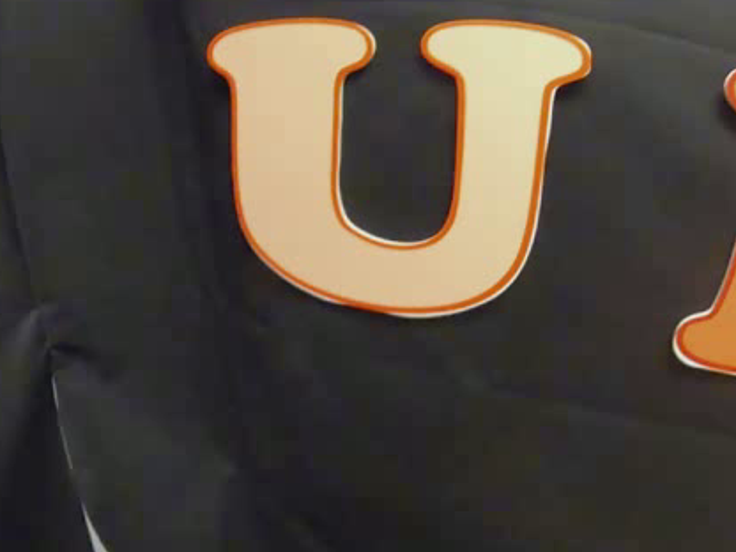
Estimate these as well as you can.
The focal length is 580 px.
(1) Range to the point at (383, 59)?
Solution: Roughly 43 centimetres
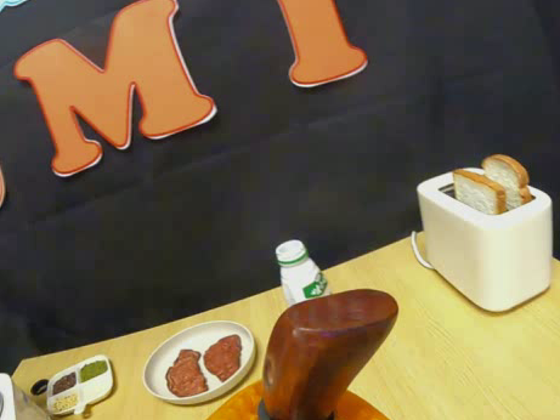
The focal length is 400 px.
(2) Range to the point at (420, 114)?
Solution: Roughly 78 centimetres
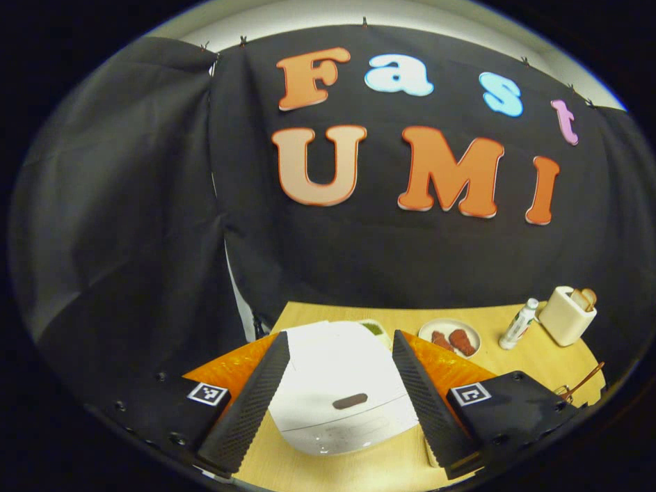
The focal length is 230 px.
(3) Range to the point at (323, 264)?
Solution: Roughly 79 centimetres
